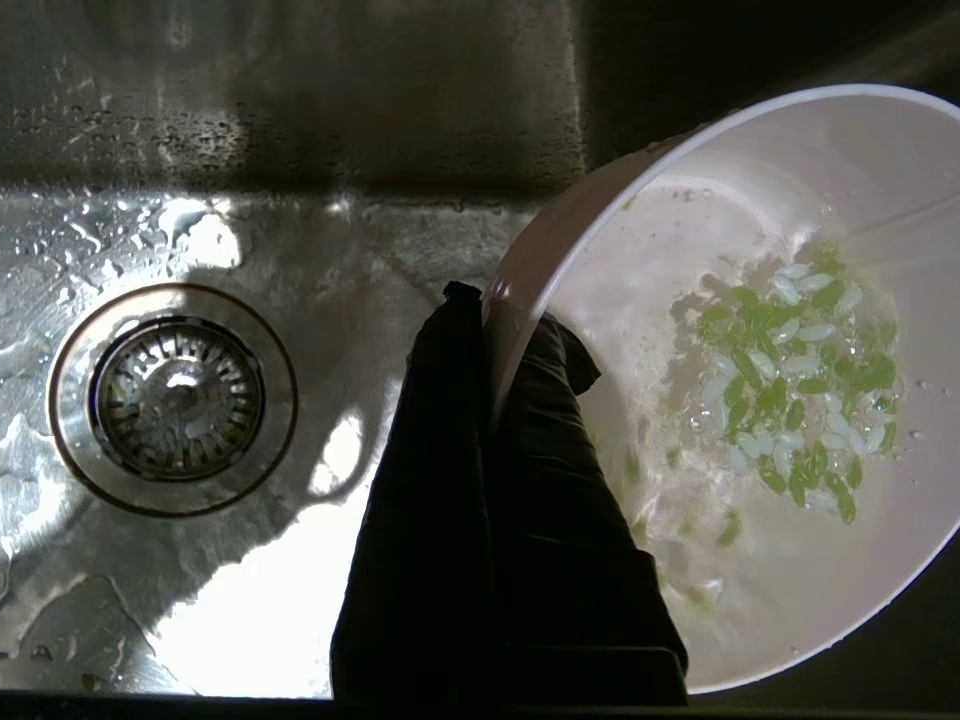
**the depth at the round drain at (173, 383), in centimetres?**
32.3 cm.

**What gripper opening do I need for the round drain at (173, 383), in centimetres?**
11.6 cm.

